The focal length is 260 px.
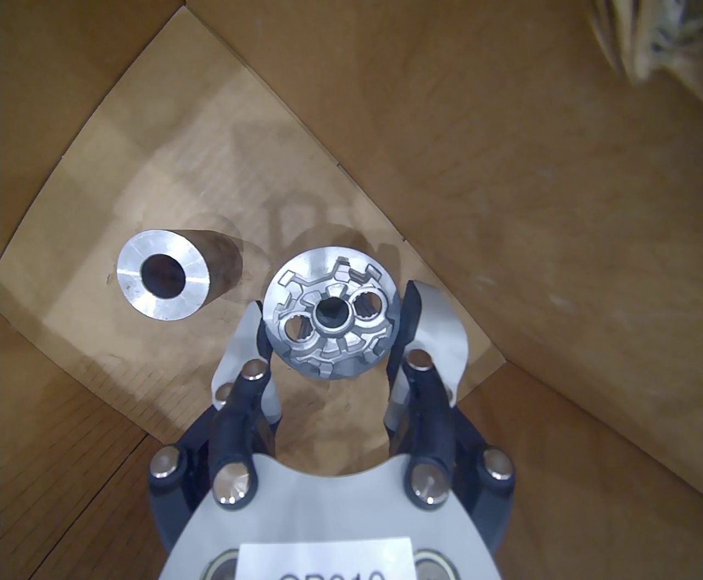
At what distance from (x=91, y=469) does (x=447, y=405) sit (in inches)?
7.80

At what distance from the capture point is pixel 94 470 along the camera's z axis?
145 mm

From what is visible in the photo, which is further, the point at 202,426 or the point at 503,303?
the point at 503,303

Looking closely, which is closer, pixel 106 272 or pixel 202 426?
pixel 202 426

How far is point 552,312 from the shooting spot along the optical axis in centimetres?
8.3

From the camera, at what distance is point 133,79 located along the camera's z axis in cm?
13.2

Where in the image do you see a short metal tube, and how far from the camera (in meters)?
[164, 273], 0.117 meters

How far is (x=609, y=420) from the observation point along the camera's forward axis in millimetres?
106

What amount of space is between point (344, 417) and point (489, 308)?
0.403 ft

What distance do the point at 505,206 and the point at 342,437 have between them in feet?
0.609

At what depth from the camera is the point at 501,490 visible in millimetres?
62

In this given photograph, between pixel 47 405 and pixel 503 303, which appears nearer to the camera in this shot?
pixel 503 303

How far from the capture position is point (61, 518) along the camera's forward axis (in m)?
0.117

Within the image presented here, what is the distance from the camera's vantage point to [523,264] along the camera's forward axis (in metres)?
0.075

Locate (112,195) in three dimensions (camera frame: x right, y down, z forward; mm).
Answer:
(-131, -55, 146)

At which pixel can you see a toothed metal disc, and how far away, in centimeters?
(329, 313), 11.2 centimeters

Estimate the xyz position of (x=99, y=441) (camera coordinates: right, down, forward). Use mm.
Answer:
(-149, 92, 158)

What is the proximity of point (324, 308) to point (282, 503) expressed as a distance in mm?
68

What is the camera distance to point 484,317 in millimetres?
152
